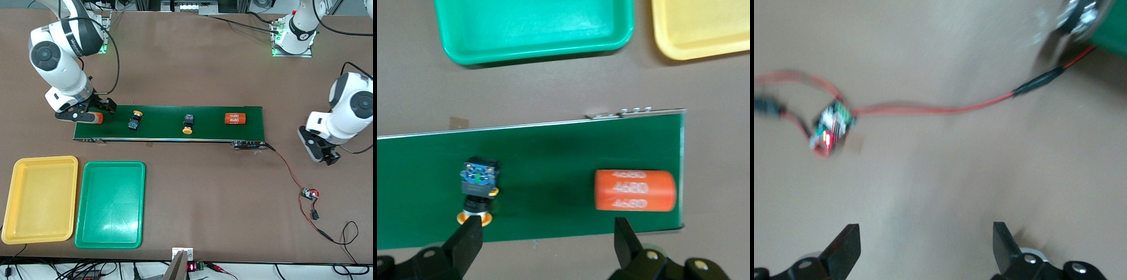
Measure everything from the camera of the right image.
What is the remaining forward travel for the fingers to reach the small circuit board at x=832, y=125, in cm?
11.1
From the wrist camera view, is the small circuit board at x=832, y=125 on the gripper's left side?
Yes.
